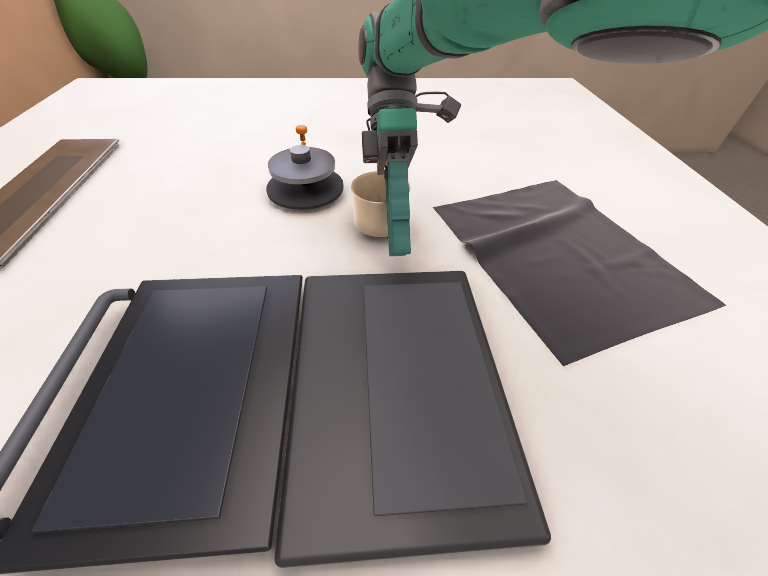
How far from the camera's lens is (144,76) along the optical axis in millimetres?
1646

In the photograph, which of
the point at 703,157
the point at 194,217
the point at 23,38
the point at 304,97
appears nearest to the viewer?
the point at 194,217

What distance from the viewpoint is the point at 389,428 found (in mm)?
367

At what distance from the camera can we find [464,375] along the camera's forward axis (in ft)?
1.35

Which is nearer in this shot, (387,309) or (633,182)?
(387,309)

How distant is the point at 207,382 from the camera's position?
15.17 inches

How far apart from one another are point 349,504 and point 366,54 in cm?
52.5

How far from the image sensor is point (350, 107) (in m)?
1.02

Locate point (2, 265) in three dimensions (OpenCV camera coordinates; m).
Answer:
(-0.591, -0.035, 0.554)

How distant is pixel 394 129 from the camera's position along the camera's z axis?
0.44 metres

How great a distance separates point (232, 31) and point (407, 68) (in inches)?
75.49

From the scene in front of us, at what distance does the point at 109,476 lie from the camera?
321 millimetres

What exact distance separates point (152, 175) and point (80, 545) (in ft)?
2.22

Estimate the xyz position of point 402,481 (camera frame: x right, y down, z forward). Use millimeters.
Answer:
(17, 180, 333)

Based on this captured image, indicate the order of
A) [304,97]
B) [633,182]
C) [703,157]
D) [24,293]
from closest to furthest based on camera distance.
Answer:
[24,293] → [633,182] → [304,97] → [703,157]

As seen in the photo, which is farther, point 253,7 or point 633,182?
point 253,7

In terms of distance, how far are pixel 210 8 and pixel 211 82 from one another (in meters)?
0.98

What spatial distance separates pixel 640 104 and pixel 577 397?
2.60 metres

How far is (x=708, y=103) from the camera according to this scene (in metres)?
2.26

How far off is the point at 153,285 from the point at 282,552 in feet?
1.22

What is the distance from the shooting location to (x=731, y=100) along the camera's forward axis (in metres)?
2.25

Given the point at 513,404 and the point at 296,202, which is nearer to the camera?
the point at 513,404

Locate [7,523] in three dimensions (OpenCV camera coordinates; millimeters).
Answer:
(-314, 196, 298)
